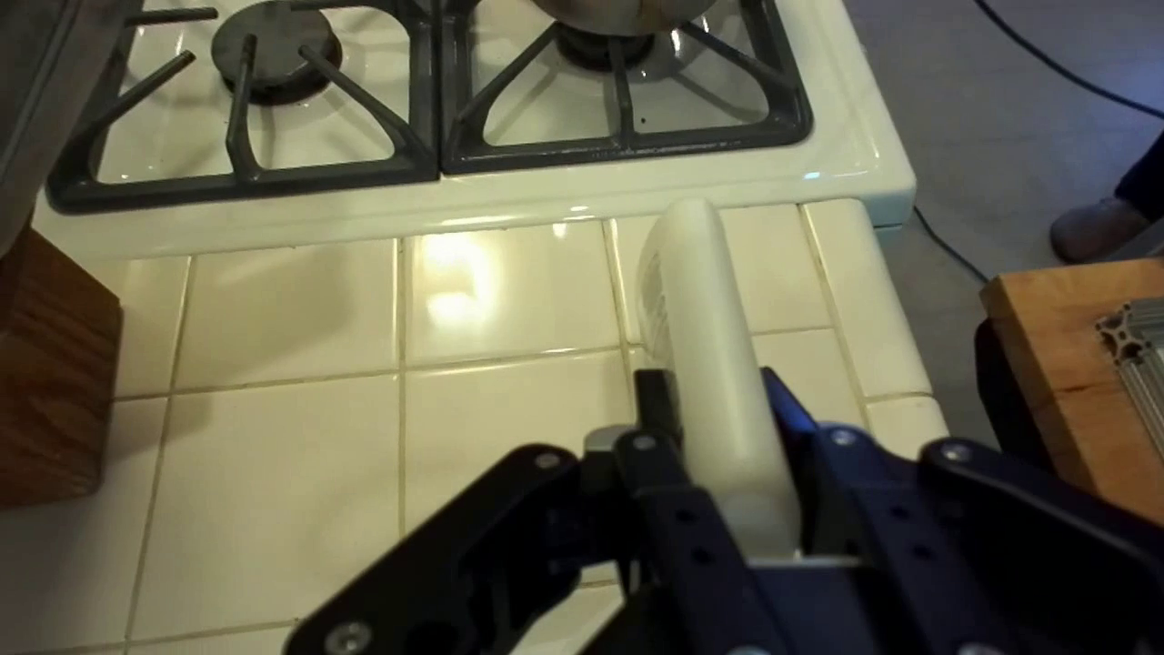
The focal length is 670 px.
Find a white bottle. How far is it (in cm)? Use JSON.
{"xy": [714, 345], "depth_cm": 15.3}
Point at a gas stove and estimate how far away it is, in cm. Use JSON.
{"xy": [428, 174], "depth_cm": 40.0}
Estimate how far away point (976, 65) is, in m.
1.57
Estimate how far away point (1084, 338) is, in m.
0.48
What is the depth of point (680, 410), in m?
0.15
